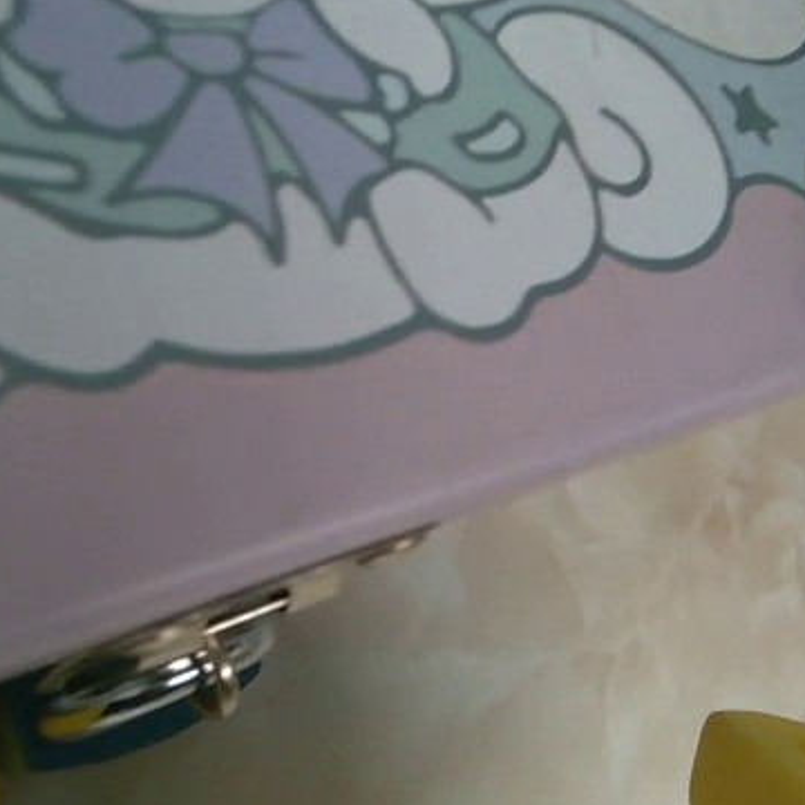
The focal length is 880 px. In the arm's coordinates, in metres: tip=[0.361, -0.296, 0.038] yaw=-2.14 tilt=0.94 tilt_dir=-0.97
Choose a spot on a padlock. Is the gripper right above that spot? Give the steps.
Padlock: pixel (112, 694)
Spot straight below the gripper: (263, 756)
Gap right in the picture ≈ -0.025 m
Gap up in the picture ≈ 0.004 m
Picture right, in the arm's axes = (cos(yaw), sin(yaw)) = (cos(-2.14), sin(-2.14)) = (-0.539, -0.842)
Picture up, in the arm's axes = (-sin(yaw), cos(yaw)) = (0.842, -0.539)
Move = gap right · picture right + gap up · picture up = -0.025 · (-0.539, -0.842) + 0.004 · (0.842, -0.539) = (0.017, 0.019) m
Goal = tip + move = (0.361, -0.296) + (0.017, 0.019) = (0.378, -0.277) m
Length of the move = √(0.017² + 0.019²) = 0.025 m
Lined up (within 0.02 m)? 0.025 ≥ 0.02, so no
